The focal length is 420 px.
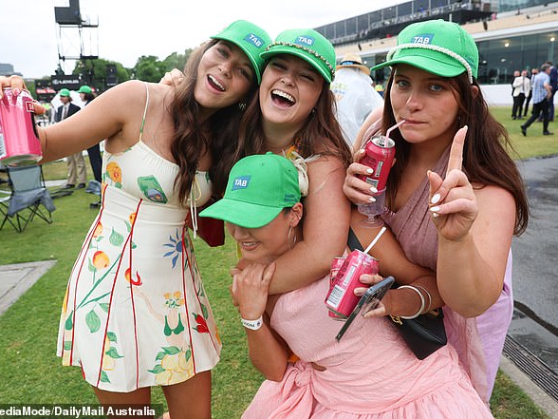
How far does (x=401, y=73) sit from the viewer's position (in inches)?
62.2

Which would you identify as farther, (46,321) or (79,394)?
(46,321)

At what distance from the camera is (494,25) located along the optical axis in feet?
104

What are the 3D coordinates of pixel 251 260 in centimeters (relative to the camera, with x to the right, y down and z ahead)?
(-11, 20, 161)

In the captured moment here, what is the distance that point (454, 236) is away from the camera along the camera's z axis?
1194 mm

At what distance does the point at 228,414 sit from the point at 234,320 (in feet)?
3.81

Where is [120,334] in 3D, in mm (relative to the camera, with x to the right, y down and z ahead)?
(-698, 553, 1849)

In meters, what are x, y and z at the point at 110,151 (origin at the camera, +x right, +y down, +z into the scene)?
(-0.75, -0.26, 1.87)

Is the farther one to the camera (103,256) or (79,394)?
(79,394)

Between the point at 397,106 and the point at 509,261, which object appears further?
the point at 509,261

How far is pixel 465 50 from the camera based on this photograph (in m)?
1.49

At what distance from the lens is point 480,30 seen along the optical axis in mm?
33149

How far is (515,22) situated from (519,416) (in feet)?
112

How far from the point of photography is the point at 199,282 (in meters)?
2.14

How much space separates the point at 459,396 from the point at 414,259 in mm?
509

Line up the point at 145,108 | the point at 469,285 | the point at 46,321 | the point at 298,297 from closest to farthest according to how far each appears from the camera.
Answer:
the point at 469,285
the point at 298,297
the point at 145,108
the point at 46,321

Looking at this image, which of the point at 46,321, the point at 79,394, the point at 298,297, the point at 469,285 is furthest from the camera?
the point at 46,321

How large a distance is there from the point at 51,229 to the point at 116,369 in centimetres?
613

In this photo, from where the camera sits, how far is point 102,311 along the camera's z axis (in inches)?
72.3

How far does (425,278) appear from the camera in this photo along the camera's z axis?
5.20 feet

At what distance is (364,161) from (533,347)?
2889mm

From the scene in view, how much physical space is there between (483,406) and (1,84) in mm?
2127

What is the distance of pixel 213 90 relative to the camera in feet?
5.91
